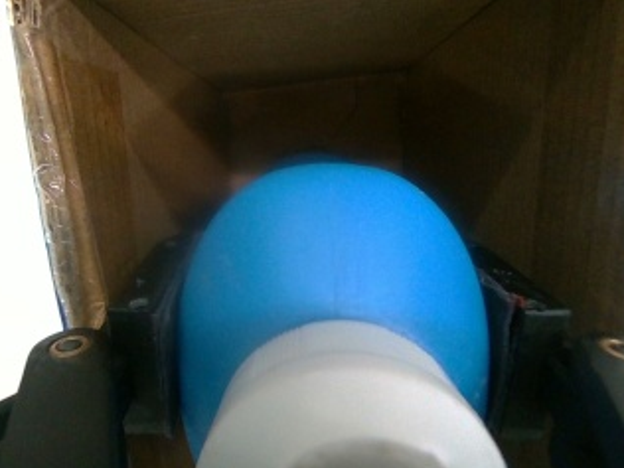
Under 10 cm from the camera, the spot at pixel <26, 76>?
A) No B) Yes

B

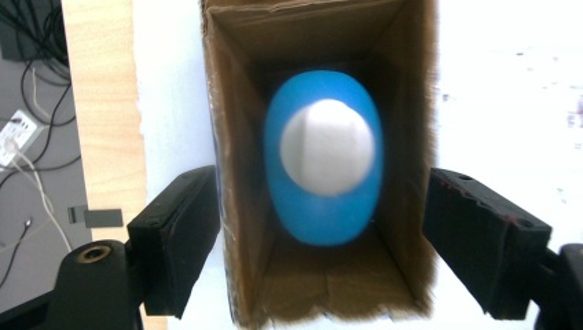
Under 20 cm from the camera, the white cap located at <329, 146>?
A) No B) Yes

B

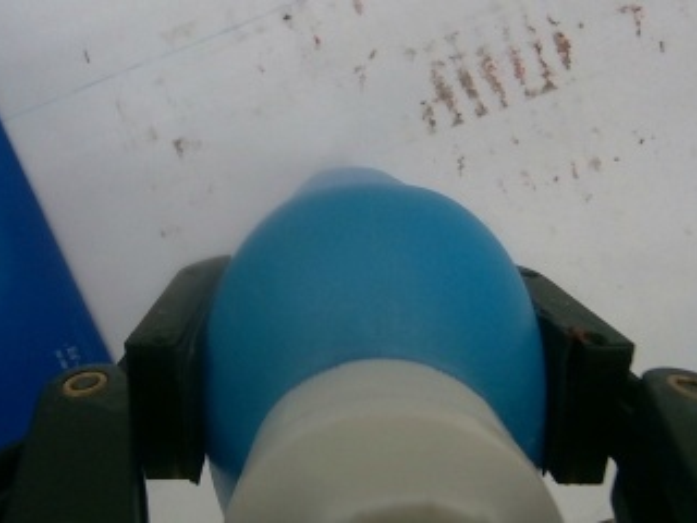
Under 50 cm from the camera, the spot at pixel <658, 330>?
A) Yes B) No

A

